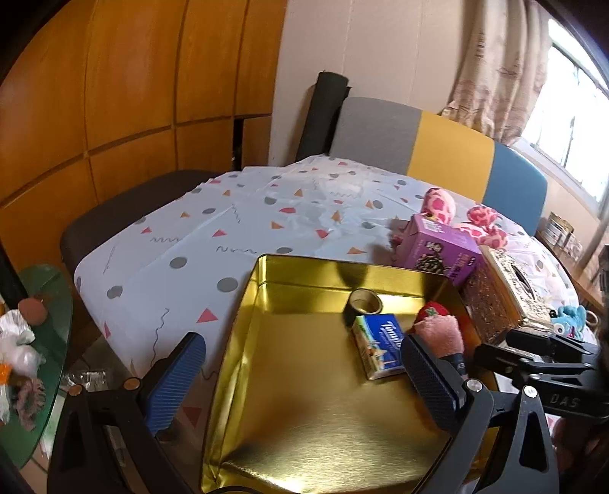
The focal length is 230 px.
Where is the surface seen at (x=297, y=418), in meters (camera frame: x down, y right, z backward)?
(0.146, -0.005, -0.189)

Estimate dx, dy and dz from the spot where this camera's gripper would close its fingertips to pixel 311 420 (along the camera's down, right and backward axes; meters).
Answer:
(0.113, 0.009, -0.058)

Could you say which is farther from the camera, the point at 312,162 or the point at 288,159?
the point at 288,159

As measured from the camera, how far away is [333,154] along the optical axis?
1017 mm

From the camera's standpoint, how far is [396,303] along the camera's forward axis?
322mm

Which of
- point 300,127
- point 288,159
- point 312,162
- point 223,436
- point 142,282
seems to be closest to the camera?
point 223,436

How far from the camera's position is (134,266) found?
0.323m

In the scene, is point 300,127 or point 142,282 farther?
point 300,127

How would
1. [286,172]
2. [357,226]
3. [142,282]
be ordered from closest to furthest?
[142,282] → [357,226] → [286,172]

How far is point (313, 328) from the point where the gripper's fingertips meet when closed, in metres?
0.155

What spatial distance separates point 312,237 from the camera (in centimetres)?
43.2

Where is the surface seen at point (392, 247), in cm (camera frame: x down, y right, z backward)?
(-3.6, 17.6, -43.4)

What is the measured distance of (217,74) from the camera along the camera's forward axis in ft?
2.417

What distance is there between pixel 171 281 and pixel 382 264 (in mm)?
343

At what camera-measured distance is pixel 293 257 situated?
0.301 meters

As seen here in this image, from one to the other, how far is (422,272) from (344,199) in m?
0.338

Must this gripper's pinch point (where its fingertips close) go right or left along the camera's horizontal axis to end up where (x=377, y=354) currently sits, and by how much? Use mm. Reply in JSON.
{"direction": "right", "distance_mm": 78}

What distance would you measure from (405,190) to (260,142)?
988 millimetres

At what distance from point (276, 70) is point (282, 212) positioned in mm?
1253

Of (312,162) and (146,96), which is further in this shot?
(312,162)

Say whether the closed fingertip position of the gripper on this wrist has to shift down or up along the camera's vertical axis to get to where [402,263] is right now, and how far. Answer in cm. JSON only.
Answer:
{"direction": "up", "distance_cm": 3.8}

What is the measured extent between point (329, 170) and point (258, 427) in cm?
77.8

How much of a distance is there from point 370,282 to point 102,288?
0.418 metres

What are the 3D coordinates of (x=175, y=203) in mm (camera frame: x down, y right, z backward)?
(-158, -321, -516)

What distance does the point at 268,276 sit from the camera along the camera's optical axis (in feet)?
1.038

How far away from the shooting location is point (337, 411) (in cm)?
19.7

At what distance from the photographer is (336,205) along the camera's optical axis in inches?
21.36
